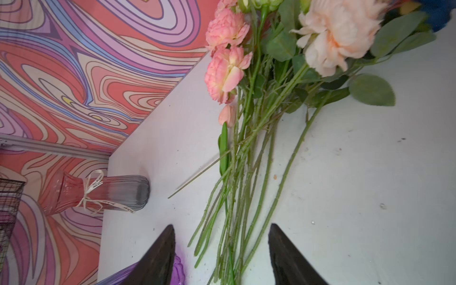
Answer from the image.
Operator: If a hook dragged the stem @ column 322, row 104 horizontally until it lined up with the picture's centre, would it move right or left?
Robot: left
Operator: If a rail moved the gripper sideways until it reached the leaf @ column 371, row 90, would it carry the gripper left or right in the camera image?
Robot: right
